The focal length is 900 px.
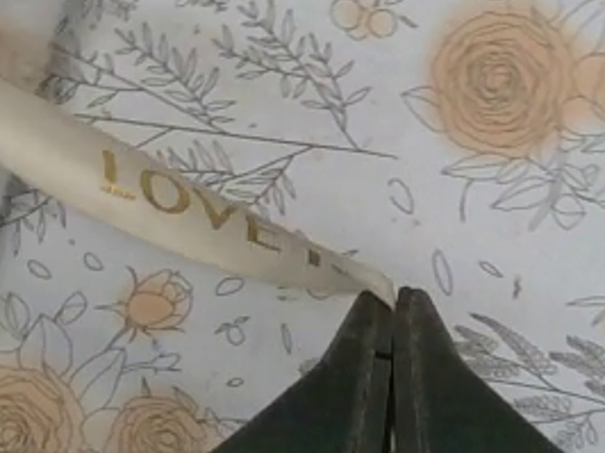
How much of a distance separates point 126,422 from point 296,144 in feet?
0.304

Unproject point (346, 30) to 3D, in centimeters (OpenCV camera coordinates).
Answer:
(1.3, -5.6, 25.4)

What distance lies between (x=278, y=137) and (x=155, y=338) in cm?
6.7

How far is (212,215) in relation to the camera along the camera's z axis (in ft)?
0.511

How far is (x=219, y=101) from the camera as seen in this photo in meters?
0.258

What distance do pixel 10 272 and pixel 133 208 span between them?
129 mm

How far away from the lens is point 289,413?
94 millimetres

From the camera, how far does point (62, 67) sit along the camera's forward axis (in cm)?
26.3

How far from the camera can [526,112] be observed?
0.250 meters

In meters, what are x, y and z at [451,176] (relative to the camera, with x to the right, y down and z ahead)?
(0.043, -0.014, 0.252)

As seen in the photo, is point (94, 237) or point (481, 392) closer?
point (481, 392)

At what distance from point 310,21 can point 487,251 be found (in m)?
0.083

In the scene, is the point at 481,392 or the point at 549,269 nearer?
the point at 481,392

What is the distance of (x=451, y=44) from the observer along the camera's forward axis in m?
0.251

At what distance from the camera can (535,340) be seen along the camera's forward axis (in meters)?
0.250

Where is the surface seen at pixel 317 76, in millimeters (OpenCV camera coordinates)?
(5, -43, 255)

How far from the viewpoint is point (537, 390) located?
0.822 ft

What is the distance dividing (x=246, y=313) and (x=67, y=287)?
5.2 cm

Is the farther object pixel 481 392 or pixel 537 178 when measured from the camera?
pixel 537 178

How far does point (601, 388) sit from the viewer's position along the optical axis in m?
0.249
